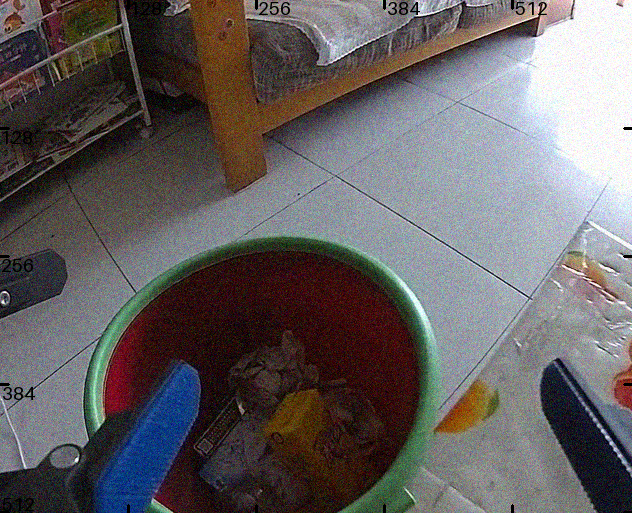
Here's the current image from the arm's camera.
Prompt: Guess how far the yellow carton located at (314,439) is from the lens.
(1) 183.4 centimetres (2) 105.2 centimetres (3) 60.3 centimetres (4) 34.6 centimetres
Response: 4

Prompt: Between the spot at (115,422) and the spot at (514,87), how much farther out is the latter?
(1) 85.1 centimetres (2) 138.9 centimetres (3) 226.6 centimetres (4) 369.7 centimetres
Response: 2

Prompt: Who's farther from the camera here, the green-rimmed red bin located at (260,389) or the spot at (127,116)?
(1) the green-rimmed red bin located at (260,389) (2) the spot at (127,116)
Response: 2

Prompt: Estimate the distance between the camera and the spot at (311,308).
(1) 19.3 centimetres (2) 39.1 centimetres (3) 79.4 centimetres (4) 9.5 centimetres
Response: 2

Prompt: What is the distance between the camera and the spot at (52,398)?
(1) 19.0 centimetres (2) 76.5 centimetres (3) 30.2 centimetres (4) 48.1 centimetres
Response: 2

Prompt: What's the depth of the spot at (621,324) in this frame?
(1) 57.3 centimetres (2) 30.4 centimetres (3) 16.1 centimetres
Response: 2

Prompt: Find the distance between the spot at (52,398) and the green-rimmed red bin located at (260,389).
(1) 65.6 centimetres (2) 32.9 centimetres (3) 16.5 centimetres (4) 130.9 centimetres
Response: 1

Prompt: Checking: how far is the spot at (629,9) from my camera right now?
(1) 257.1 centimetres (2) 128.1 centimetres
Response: 1

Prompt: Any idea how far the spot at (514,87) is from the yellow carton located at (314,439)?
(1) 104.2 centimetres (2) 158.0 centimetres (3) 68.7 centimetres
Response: 2

